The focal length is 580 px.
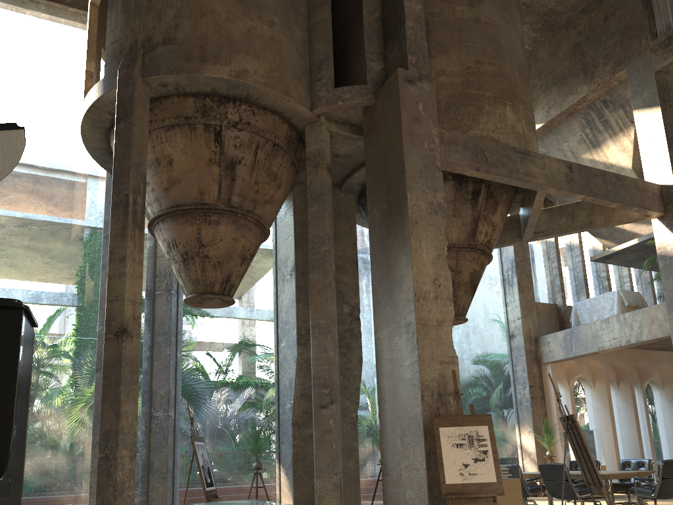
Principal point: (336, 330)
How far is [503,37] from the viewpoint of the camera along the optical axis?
10.9m

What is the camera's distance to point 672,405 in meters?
16.9

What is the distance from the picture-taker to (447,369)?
293 inches

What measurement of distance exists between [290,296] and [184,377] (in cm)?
3176

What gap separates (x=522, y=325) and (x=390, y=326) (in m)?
8.39

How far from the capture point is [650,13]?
41.1ft

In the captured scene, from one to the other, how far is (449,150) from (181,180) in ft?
14.2

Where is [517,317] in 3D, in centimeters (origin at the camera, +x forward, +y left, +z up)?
(1540, -483, 36)

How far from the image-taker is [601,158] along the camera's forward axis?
14691 millimetres

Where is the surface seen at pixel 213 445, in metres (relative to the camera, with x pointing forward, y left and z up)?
(42.25, 8.97, -8.40)

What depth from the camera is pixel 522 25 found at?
463 inches

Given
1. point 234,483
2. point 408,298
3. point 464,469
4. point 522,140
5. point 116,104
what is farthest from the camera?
point 234,483

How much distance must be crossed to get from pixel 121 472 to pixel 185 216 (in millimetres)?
3967

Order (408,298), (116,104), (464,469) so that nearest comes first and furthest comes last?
(464,469) → (408,298) → (116,104)

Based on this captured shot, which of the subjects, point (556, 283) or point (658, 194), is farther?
point (556, 283)

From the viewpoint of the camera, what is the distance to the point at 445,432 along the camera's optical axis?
6.80 m

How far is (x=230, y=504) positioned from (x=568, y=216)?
30.8 ft

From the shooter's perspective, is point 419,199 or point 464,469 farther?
point 419,199

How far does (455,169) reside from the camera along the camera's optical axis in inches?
377

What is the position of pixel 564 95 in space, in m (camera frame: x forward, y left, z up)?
(14.39, -5.69, 5.87)

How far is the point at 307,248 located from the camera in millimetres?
10986

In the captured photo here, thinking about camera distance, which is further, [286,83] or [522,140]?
[522,140]

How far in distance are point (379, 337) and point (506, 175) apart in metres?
4.00
